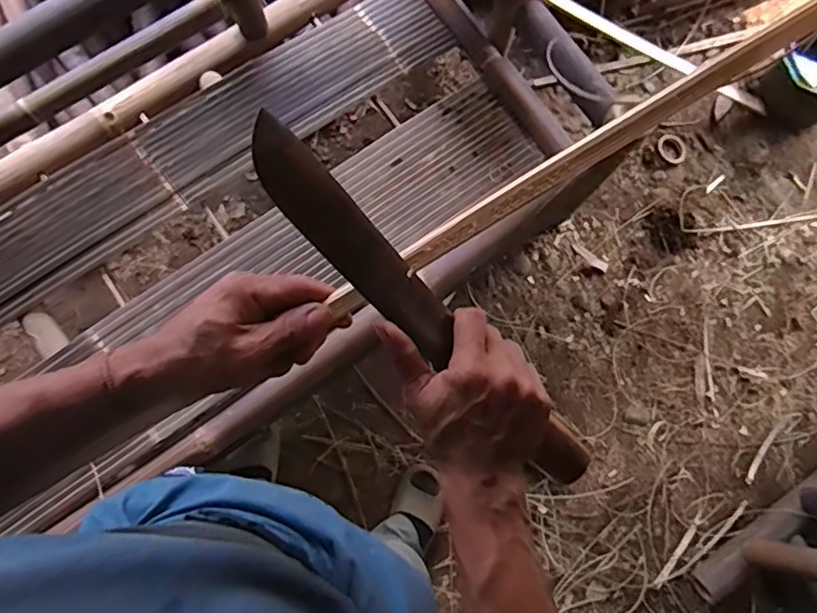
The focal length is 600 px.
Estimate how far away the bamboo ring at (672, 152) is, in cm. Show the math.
Edges: (672, 133), (672, 165)
Physical size ~ 8.2 cm
Size in the image = 165 - 133 = 32 px
Depth = focal length * physical size / size in the image = 600 * 8.2 / 32 = 153.8 cm
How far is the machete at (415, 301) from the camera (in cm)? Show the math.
Edges: (252, 134), (573, 483)
Physical size ~ 32.9 cm
Size in the image = sqrt((573 - 252)**2 + (483 - 134)**2) = 474 px
Depth = focal length * physical size / size in the image = 600 * 32.9 / 474 = 41.6 cm
